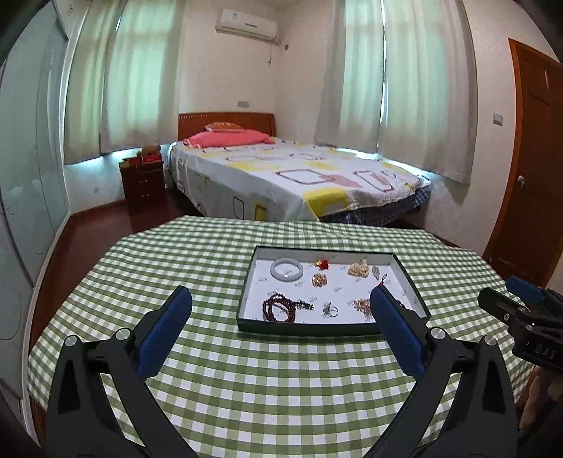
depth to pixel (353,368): 254 millimetres.
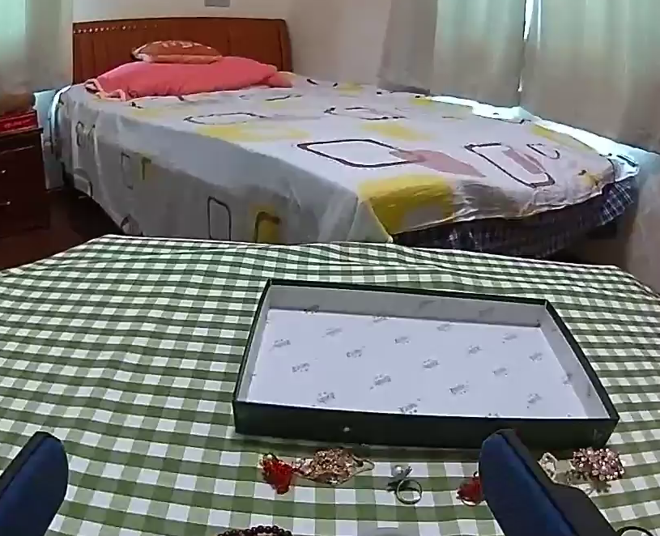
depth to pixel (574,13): 1590 millimetres.
